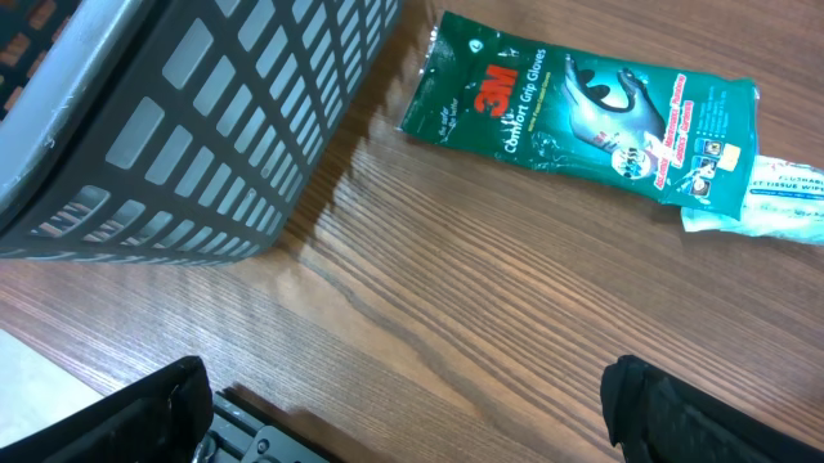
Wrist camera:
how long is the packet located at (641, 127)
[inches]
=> close to 11.8 in
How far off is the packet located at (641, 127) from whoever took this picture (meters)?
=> Roughly 0.370 m.
